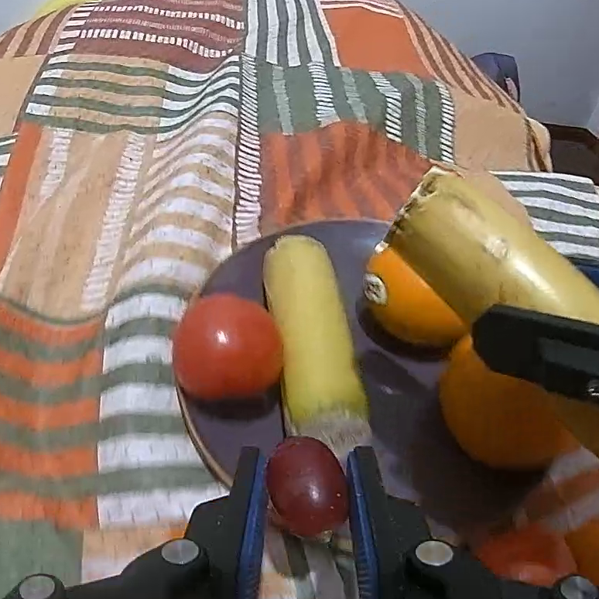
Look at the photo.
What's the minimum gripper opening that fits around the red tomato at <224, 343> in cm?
4.4 centimeters
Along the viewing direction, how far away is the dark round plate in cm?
20.1 centimeters
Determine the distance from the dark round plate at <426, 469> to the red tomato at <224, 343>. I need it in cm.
10.3 centimeters
